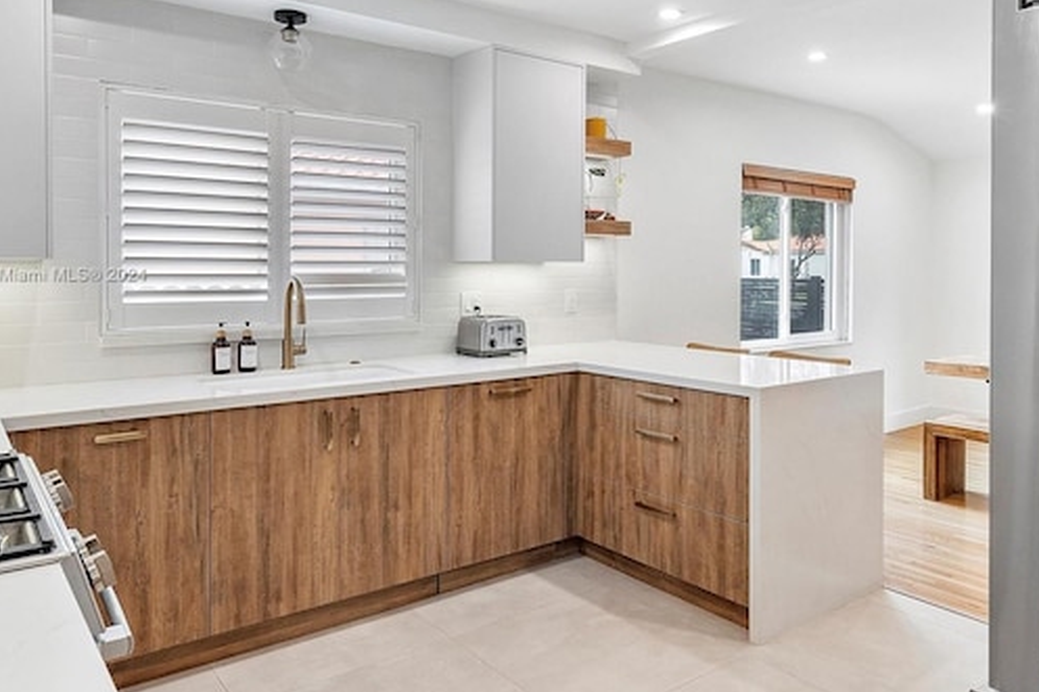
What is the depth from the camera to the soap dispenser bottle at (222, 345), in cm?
317.3
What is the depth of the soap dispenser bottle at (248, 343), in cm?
322.1
